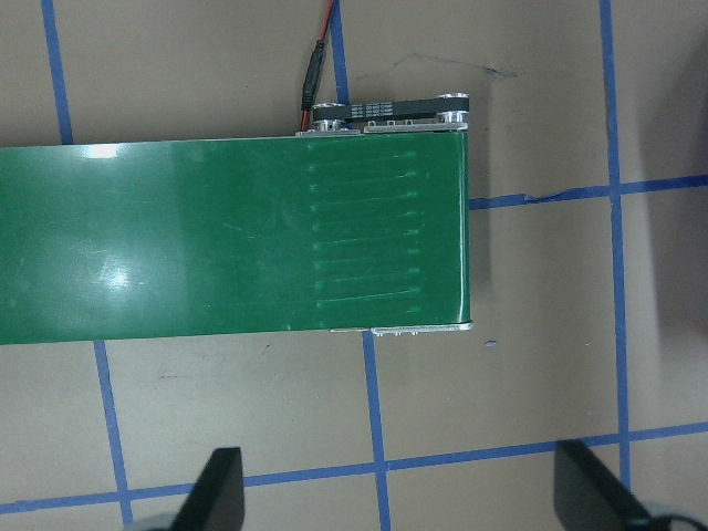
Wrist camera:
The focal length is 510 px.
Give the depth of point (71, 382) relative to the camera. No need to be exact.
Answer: 470 millimetres
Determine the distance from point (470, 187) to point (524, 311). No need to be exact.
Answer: 127 millimetres
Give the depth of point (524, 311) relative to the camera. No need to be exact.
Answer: 479 millimetres
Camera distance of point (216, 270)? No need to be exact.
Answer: 390 millimetres
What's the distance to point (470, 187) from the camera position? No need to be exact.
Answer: 464 millimetres
